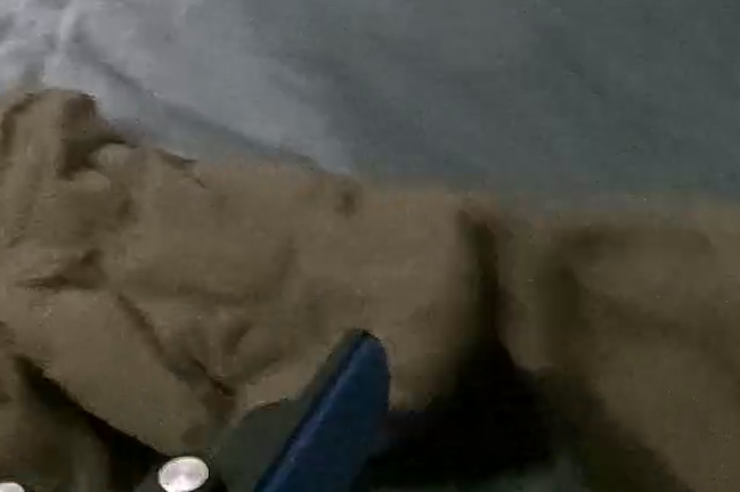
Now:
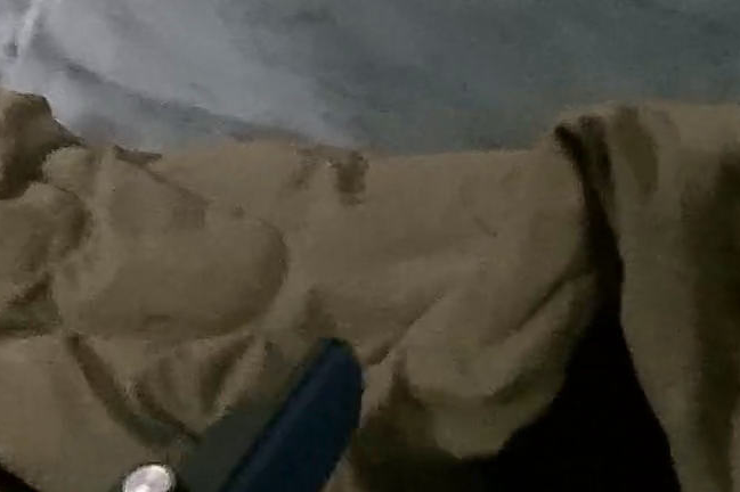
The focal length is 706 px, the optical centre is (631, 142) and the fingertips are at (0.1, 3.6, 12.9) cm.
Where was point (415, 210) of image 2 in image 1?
[399, 234]
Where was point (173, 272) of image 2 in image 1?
[205, 257]
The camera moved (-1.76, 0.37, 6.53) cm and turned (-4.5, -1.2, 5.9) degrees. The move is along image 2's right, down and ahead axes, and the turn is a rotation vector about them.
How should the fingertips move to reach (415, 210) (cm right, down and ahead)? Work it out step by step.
Same point in image 1: (399, 234)
Lens distortion: too large to triangulate
Depth by eye ≈ 18.0 cm
Right of the camera ≈ -5.7 cm
Down from the camera ≈ 1.8 cm
From the fingertips = (right, down, depth) - fingertips = (-5.7, 1.8, 18.0) - (0.1, 3.6, 12.9) = (-5.8, -1.8, 5.1) cm
Would the fingertips close on that exact spot? no
